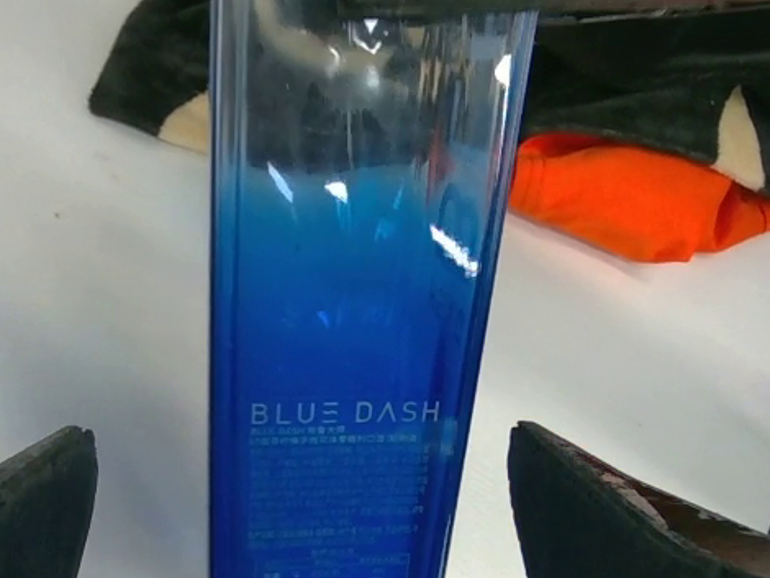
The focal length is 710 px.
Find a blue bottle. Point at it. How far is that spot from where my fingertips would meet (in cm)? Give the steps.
Where the fingertips would meet: pixel (300, 441), depth ≈ 14.9 cm
Blue bottle: pixel (362, 105), depth ≈ 12.2 cm
Ahead = object depth − fingertip depth = 12.2 − 14.9 = -2.7 cm
Right of the fingertips ≈ 1.1 cm
Down from the fingertips ≈ -6.1 cm
Total distance = √(ahead² + right² + down²) = √((-2.7)² + 1.1² + (-6.1)²) = 6.8 cm
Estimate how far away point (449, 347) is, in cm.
14.0
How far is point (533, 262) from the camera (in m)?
0.401
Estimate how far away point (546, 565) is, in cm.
12.5
